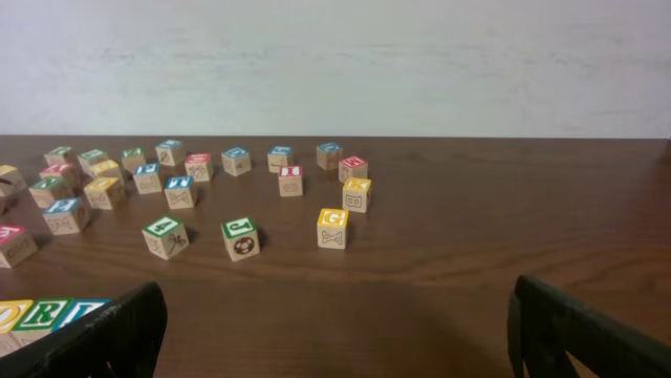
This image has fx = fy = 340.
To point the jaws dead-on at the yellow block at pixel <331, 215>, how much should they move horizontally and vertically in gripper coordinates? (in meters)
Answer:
Left 0.002 m; down 0.104 m.
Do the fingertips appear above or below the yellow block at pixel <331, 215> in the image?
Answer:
Below.
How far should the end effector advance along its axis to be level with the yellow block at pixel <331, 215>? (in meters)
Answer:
0.241 m.
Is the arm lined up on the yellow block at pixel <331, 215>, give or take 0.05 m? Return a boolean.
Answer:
False
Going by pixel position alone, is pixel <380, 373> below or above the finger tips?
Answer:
Below.
